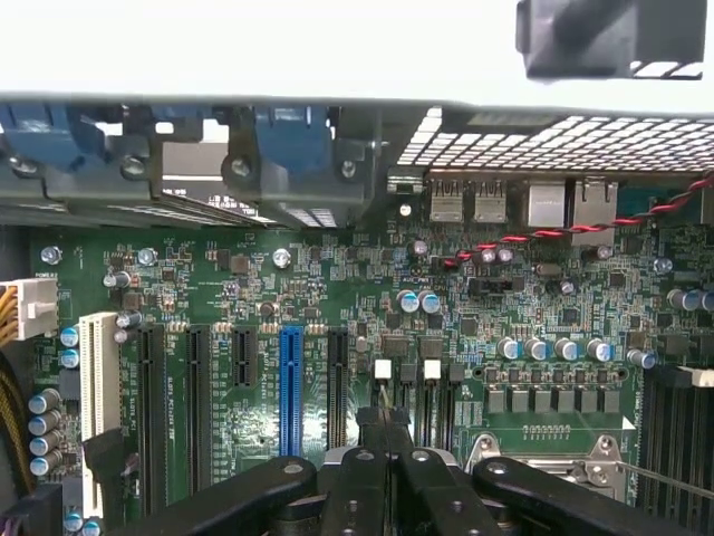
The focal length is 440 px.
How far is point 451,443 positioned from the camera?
0.652 feet

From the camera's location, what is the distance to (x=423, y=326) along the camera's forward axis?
0.646ft

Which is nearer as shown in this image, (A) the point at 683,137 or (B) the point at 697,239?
(A) the point at 683,137

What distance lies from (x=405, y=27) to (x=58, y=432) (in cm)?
22.8

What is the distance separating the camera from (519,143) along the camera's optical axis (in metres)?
0.123

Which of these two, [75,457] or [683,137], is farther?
[75,457]

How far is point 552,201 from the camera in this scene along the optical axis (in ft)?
0.551

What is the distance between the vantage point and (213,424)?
19.8cm

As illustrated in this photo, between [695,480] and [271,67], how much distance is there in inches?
10.16

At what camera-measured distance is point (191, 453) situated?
0.646ft

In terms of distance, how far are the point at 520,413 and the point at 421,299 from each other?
71 mm

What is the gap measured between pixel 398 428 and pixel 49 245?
17.1 cm

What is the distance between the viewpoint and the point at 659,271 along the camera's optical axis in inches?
7.77

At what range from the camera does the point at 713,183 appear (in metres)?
0.168

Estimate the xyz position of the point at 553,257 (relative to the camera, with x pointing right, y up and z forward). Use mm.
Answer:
(89, 7, 197)

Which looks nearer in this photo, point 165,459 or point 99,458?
point 99,458

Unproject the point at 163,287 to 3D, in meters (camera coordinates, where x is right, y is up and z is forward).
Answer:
(-0.085, -0.006, 0.194)

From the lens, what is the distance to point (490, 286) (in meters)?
0.189

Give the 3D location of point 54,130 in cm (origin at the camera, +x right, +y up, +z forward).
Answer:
(-4.8, 2.3, 7.0)

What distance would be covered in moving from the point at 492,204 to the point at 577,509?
0.124 m

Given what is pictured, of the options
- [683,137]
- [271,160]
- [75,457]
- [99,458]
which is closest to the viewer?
[271,160]

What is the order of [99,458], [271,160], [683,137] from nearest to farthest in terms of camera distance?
1. [271,160]
2. [683,137]
3. [99,458]

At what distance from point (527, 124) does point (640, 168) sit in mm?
123
